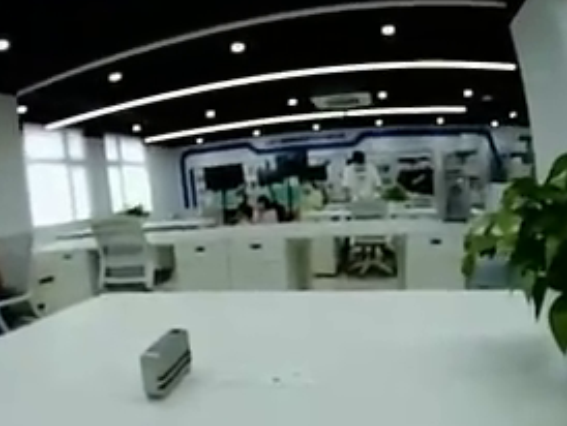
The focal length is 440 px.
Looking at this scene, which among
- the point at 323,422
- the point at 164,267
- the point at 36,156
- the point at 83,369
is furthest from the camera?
the point at 36,156

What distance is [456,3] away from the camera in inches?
129.52

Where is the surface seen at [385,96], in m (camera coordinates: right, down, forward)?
(1.404, -1.535, 5.541)

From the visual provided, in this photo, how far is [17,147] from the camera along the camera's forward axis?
12.432 feet

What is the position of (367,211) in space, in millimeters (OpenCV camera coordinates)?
(890, -28, 4570)

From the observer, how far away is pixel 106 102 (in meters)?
4.77

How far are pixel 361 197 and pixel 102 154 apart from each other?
3211mm

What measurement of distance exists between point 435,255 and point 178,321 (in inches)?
79.12

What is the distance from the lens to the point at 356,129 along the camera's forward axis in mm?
5651

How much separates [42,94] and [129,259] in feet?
9.07

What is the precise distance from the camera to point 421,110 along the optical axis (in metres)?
5.45

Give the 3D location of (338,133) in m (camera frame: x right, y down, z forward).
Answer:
(0.747, -1.038, 5.662)

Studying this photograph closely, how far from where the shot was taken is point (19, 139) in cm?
382.8

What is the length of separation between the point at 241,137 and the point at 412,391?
5227 millimetres

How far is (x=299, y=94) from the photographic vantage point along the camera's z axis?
5.43m

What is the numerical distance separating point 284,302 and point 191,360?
43.7 cm

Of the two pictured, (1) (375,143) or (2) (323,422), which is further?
(1) (375,143)

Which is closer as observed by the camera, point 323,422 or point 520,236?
point 323,422

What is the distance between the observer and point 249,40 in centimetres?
409.2

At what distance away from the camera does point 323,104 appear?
543.9 cm

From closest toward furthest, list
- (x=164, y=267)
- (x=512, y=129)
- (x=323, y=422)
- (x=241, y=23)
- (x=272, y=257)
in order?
(x=323, y=422), (x=272, y=257), (x=164, y=267), (x=241, y=23), (x=512, y=129)

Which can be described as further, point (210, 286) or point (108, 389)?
point (210, 286)

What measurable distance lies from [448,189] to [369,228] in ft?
2.45
